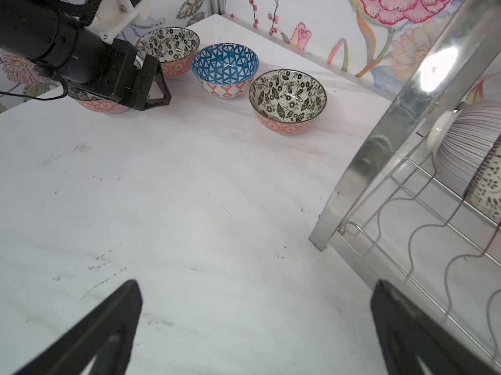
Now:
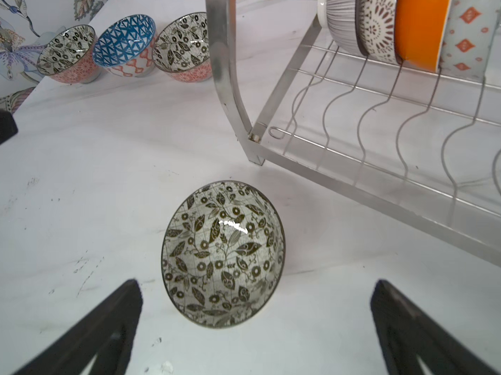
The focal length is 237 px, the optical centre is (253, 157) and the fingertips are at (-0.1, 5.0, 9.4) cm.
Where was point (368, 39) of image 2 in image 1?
[480, 187]
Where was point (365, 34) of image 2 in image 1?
[479, 182]
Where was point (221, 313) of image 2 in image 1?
out of view
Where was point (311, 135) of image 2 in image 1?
[395, 255]
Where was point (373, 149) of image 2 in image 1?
[460, 306]
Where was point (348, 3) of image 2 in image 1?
[478, 149]
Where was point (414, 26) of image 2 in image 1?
out of view
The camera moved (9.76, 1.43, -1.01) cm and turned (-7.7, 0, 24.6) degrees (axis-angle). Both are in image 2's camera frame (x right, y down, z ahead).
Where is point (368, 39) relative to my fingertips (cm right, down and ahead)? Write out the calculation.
In image 1: (480, 187)
Lens distortion: small
With the camera's turn undone = (480, 187) rotated by (7.7, 0, -24.6) degrees = (469, 57)
Disparity in x = 469 - 368 = 101 px
Pixels from centre = 469 - 253 = 216 px
Depth = (focal length × move right - pixels from centre × move ahead) / disparity = (237 × 9.76 - 216 × (-1.01)) / 101 = (2313.12 - (-218.16)) / 101 = 2531.28 / 101 = 25.1 cm
Right of the camera ≈ 12.1 cm
Down from the camera ≈ -11.7 cm
Offset = (right, down, depth) - fingertips = (12.1, -11.7, 25.1) - (-0.1, 5.0, 9.4) = (12.2, -16.7, 15.7) cm
Is that point where the fingertips would close? no
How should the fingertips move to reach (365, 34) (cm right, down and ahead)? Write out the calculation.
In image 1: (479, 182)
Lens distortion: small
With the camera's turn undone = (479, 182) rotated by (7.7, 0, -24.6) degrees = (467, 53)
Disparity in x = 467 - 365 = 102 px
Pixels from centre = 467 - 253 = 214 px
Depth = (focal length × move right - pixels from centre × move ahead) / disparity = (237 × 9.76 - 214 × (-1.01)) / 102 = (2313.12 - (-216.14)) / 102 = 2529.26 / 102 = 24.8 cm
Right of the camera ≈ 11.7 cm
Down from the camera ≈ -12.1 cm
Offset = (right, down, depth) - fingertips = (11.7, -12.1, 24.8) - (-0.1, 5.0, 9.4) = (11.8, -17.1, 15.4) cm
Is that point where the fingertips would close? no
